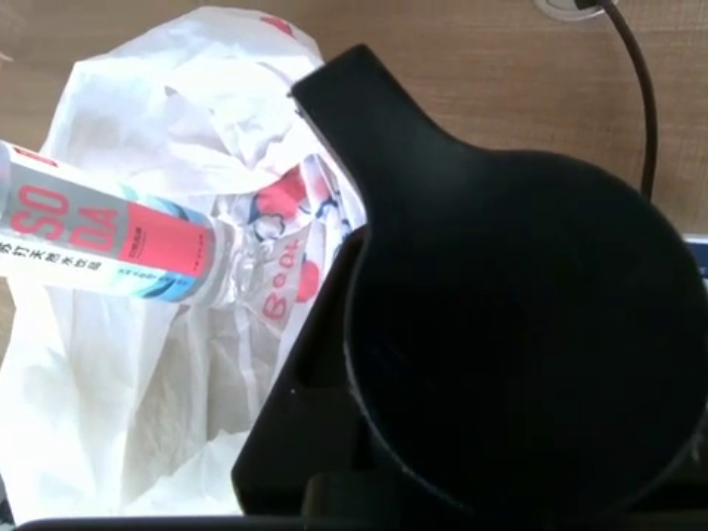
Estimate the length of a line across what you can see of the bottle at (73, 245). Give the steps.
True span ≈ 5.3 cm
Endpoints: (67, 286), (84, 174)
Apparent span = √((84 − 67)² + (286 − 174)²) = 113 px
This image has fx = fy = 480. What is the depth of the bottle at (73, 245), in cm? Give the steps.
Distance from the camera = focal length × true span / apparent span = 480 × 5.3 / 113 = 22.5 cm
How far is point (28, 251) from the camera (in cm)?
19.9
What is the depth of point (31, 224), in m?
0.195
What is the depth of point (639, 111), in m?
0.241
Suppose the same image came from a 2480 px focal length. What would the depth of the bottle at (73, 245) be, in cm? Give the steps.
Distance from the camera = focal length × true span / apparent span = 2480 × 5.3 / 113 = 116.3 cm
